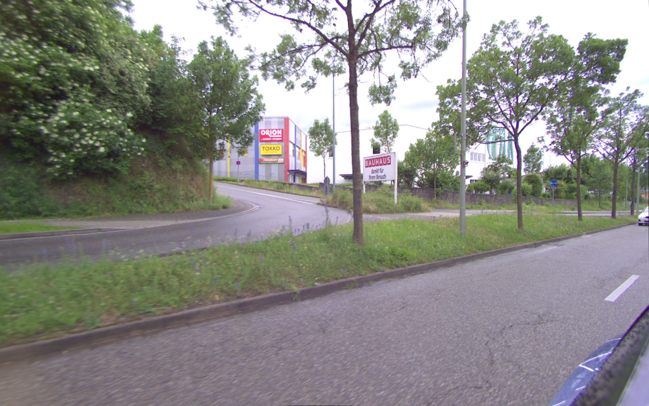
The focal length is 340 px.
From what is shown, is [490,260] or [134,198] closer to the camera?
[490,260]

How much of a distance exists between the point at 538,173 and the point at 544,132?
25.4 meters

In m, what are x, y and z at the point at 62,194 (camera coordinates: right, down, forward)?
(-9.23, -0.15, 12.00)

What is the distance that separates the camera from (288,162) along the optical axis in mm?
51763

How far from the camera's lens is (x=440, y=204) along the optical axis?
26.7 metres

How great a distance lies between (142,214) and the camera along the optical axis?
1270 centimetres

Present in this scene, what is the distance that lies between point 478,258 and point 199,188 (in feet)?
43.1

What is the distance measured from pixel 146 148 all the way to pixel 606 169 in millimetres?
69810

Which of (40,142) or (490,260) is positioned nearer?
(490,260)

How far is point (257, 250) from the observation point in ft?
21.0

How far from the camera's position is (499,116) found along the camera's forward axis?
15553 mm

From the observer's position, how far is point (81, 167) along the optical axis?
12.2m

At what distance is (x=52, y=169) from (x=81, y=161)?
35.8 inches

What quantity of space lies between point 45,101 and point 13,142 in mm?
1764

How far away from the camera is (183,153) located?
665 inches

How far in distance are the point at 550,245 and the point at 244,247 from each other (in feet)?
38.1

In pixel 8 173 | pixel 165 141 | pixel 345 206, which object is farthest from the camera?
pixel 345 206

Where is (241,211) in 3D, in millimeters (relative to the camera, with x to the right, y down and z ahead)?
(-3637, 532, 15460)

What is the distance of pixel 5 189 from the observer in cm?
1076

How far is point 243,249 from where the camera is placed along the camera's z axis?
6.35m

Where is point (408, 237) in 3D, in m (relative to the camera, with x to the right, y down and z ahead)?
(2.35, 0.99, 8.97)

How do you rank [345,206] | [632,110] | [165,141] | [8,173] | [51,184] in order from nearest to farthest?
[8,173]
[51,184]
[165,141]
[345,206]
[632,110]

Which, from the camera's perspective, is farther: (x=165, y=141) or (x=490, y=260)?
(x=165, y=141)
